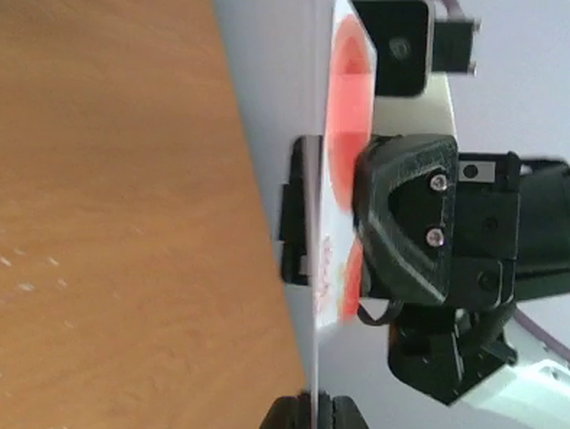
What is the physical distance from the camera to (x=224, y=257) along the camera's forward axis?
704mm

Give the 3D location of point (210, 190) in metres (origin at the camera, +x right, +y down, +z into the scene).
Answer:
(-0.092, -0.029, 0.707)

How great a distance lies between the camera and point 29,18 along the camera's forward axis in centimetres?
48.4

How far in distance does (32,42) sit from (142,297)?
0.242 meters

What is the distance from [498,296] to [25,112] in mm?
392

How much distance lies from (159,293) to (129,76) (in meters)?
0.230

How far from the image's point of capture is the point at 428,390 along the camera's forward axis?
1.071ft

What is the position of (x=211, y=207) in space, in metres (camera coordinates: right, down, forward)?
(-0.089, -0.008, 0.701)

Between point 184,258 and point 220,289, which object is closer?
point 184,258

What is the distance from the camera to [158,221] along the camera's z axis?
58.9cm

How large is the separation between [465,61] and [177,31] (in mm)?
555

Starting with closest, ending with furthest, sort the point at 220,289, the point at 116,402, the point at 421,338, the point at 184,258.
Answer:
the point at 421,338 → the point at 116,402 → the point at 184,258 → the point at 220,289

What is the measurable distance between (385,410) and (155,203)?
51.0 centimetres

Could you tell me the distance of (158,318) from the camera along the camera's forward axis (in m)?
0.552

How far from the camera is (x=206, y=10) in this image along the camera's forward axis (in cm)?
81.7

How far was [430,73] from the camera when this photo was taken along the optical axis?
236mm

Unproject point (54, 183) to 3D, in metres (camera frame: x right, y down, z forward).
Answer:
(-0.188, -0.025, 0.466)

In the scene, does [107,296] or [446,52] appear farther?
[107,296]

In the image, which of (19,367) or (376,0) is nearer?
(376,0)

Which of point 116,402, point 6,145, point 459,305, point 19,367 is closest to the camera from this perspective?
point 459,305

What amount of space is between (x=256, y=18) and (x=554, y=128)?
0.464 m

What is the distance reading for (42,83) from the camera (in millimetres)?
480

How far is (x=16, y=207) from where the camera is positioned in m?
0.424
